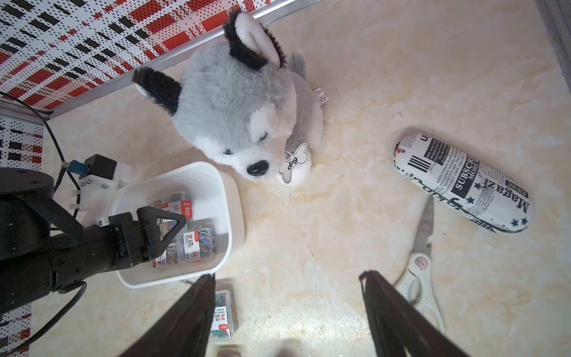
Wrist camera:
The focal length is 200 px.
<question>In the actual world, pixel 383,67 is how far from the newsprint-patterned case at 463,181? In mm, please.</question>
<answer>about 198 millimetres</answer>
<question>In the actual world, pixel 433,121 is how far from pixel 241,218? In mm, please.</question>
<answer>about 335 millimetres</answer>
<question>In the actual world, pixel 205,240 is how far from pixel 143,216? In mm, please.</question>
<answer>about 111 millimetres</answer>
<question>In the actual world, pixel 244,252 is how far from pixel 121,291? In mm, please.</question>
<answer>about 311 millimetres</answer>
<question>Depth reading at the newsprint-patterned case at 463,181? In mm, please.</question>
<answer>about 246 millimetres</answer>
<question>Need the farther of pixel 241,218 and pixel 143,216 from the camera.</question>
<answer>pixel 241,218</answer>
